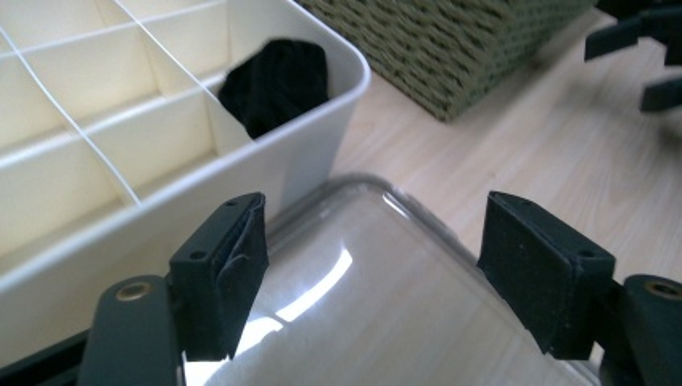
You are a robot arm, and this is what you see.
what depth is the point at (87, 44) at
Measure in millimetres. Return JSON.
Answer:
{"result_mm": 181}
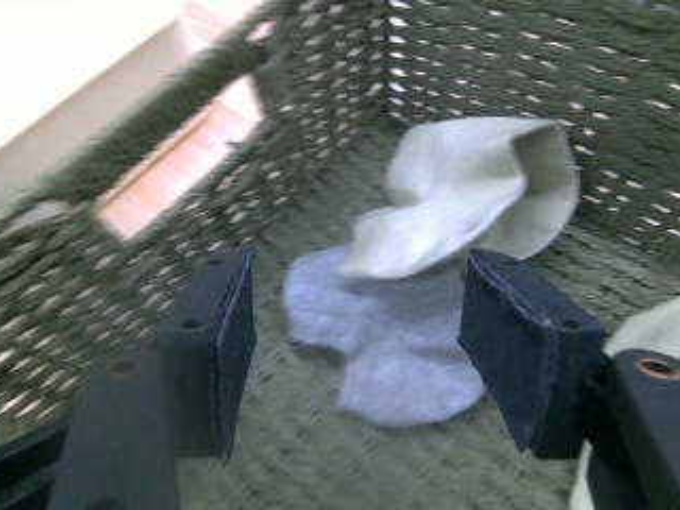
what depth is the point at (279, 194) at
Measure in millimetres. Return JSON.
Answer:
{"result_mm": 244}
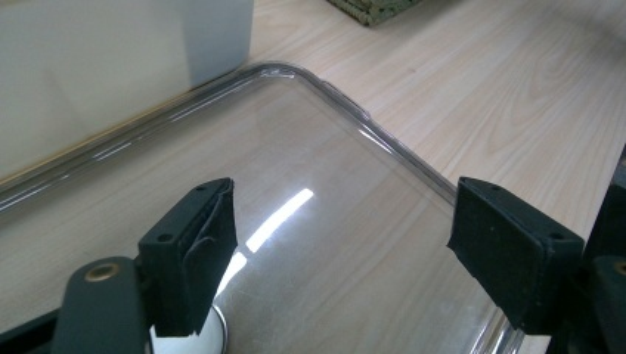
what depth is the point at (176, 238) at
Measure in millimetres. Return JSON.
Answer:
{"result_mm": 65}
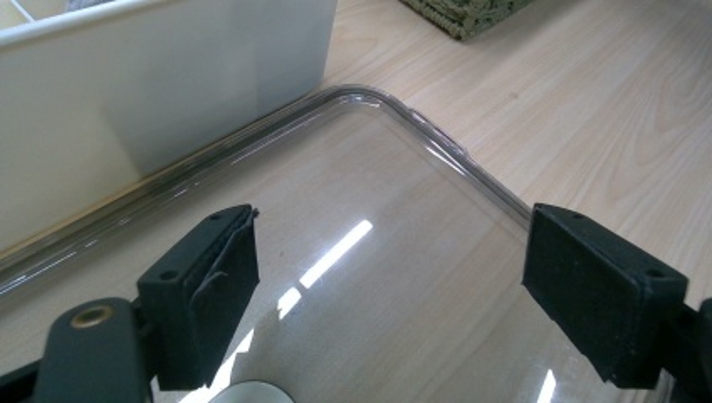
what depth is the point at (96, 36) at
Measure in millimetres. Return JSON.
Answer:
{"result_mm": 95}
